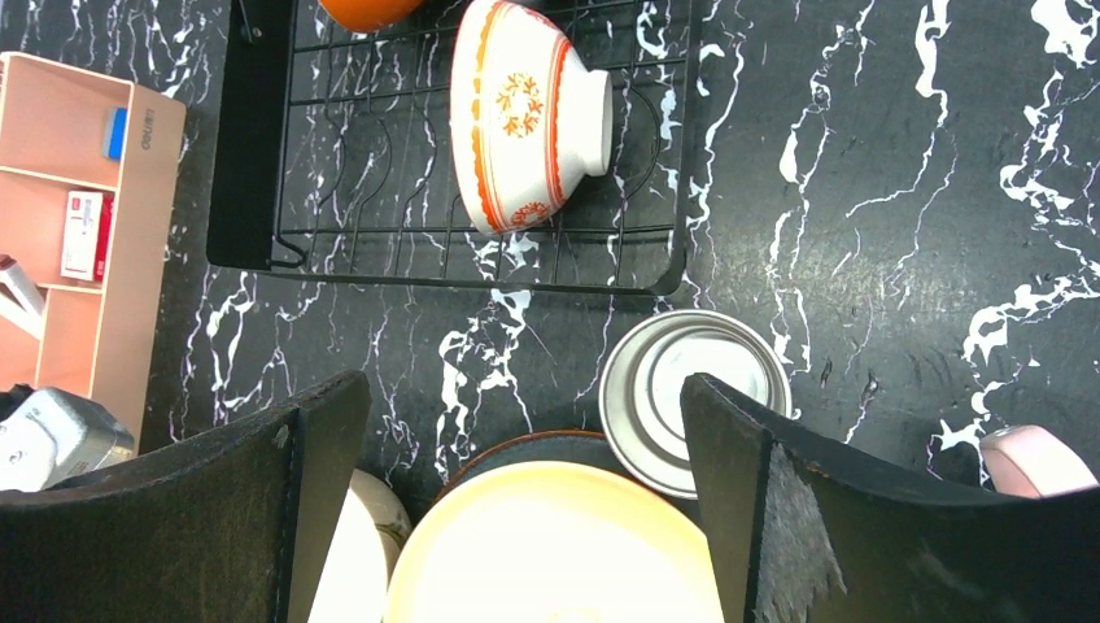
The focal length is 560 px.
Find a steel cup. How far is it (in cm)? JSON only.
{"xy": [667, 382], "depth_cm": 25.5}
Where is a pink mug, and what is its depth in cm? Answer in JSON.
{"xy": [1031, 460], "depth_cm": 17.9}
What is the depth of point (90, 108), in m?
0.448
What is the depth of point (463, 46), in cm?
23.4
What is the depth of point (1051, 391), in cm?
25.4
